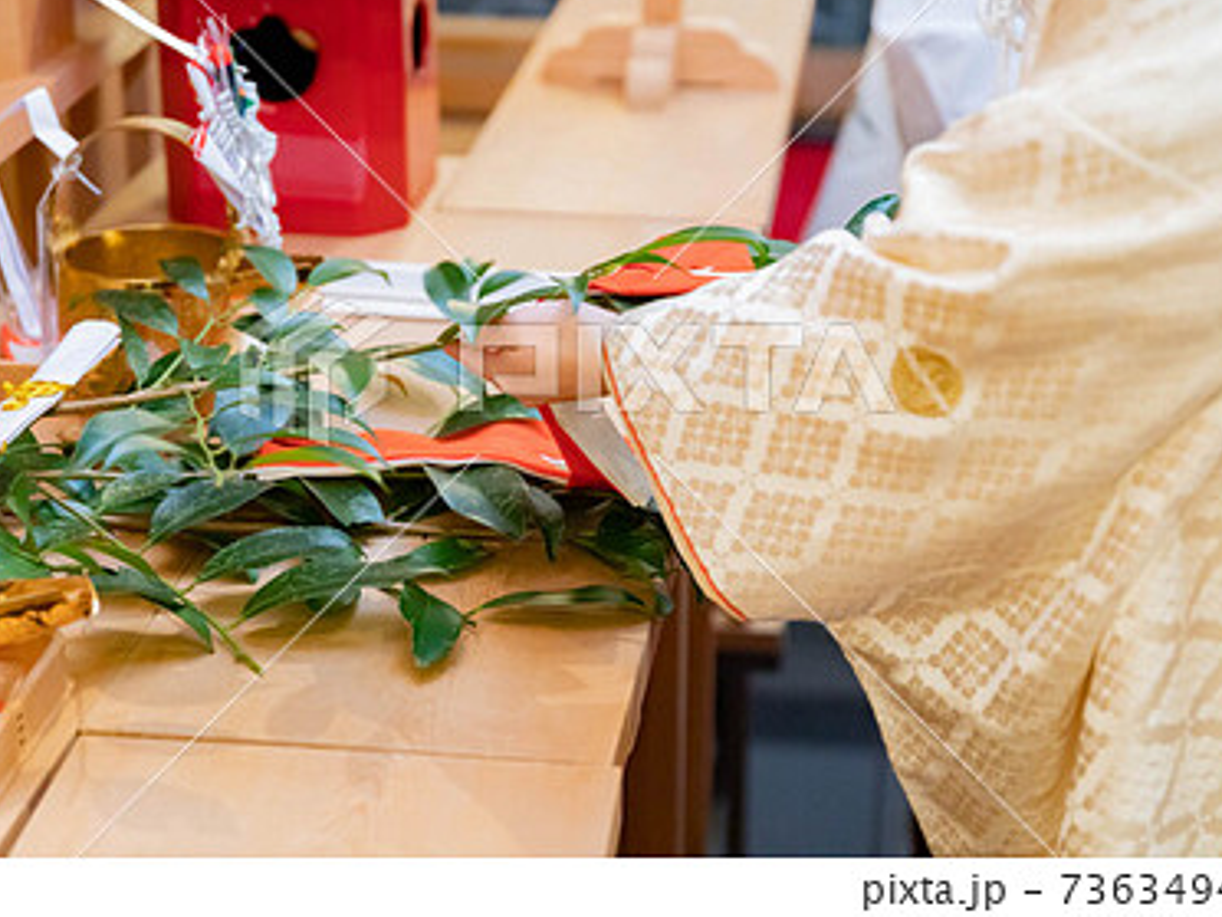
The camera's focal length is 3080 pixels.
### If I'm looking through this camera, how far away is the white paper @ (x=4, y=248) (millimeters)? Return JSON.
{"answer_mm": 2657}

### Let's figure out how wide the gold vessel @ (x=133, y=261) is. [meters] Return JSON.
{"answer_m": 0.167}

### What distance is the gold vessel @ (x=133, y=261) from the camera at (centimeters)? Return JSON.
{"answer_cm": 277.5}

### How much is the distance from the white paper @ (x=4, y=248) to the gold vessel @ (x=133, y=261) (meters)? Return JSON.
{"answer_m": 0.152}

